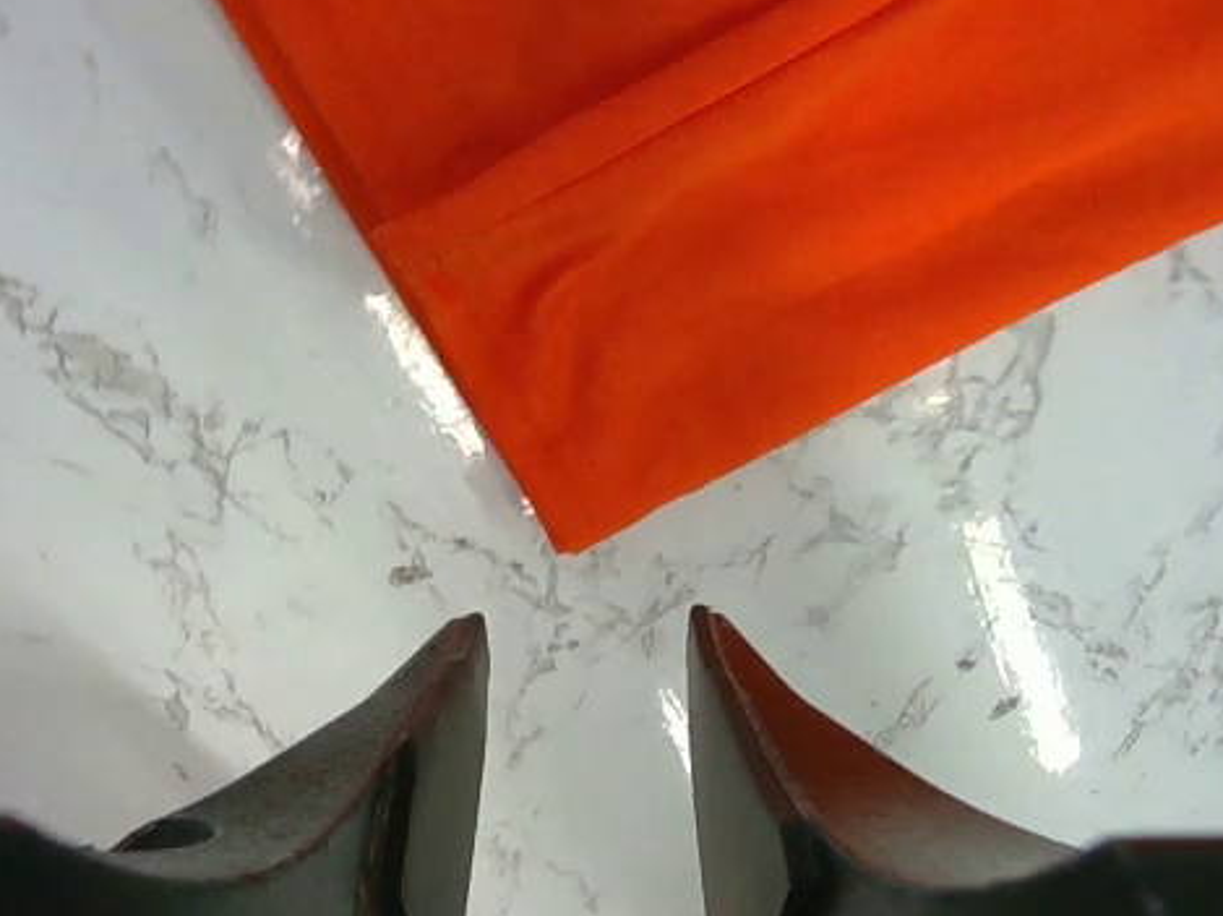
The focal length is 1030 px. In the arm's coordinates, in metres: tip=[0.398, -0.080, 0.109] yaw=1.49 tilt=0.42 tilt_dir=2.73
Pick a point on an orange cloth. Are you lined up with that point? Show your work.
Orange cloth: pixel (697, 155)
Going straight down, the gripper lands at: (525, 389)
Gap right in the image ≈ 0.036 m
Gap up in the image ≈ 0.052 m
Image right, in the arm's axes = (cos(yaw), sin(yaw)) = (cos(1.49), sin(1.49)) = (0.081, 0.997)
Image up, in the arm's axes = (-sin(yaw), cos(yaw)) = (-0.997, 0.081)
Move = gap right * image right + gap up * image up = 0.036 * (0.081, 0.997) + 0.052 * (-0.997, 0.081) = (-0.049, 0.040) m
New position = tip + move = (0.398, -0.080) + (-0.049, 0.040) = (0.349, -0.040) m
Length of the move = sqrt((-0.049)^2 + 0.040^2) = 0.063 m
Lined up (within 0.02 m)? 0.063 >= 0.02, so no
